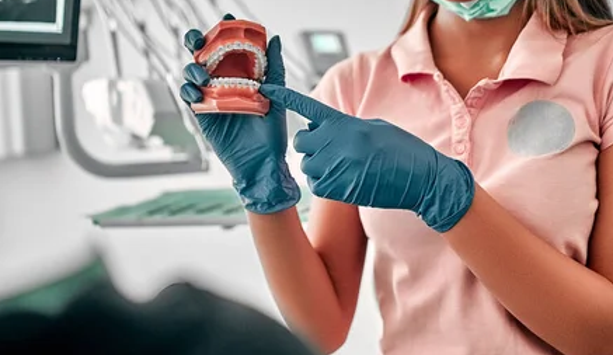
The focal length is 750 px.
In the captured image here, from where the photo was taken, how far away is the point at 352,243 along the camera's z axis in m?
1.02

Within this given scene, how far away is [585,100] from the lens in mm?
881

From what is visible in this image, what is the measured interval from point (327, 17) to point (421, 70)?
0.62m

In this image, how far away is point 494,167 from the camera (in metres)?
0.90

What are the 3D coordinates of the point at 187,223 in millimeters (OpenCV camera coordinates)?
(-266, 103, 1673)

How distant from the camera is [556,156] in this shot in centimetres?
86

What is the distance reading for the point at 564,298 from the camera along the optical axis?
31.3 inches

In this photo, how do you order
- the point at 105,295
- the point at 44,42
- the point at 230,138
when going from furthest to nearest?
the point at 230,138, the point at 44,42, the point at 105,295

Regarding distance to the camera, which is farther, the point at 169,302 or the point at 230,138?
the point at 230,138

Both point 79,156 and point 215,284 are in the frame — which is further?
point 79,156

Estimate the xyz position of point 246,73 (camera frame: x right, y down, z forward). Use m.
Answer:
(-0.06, -0.11, 0.80)

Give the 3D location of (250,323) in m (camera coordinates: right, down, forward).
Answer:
(-0.02, 0.04, 0.22)

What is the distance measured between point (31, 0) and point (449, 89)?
0.51m

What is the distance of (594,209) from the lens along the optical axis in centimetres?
85

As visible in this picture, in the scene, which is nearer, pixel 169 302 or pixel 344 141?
pixel 169 302

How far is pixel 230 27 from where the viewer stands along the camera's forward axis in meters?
0.76

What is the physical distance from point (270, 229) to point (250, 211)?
35 mm

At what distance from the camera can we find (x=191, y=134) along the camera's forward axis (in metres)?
1.72

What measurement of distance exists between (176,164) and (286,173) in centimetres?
95

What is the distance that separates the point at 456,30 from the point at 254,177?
0.36m

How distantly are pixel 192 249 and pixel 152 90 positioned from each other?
0.37 m

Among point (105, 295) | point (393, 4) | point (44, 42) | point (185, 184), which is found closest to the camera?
point (105, 295)

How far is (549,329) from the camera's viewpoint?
0.81 m
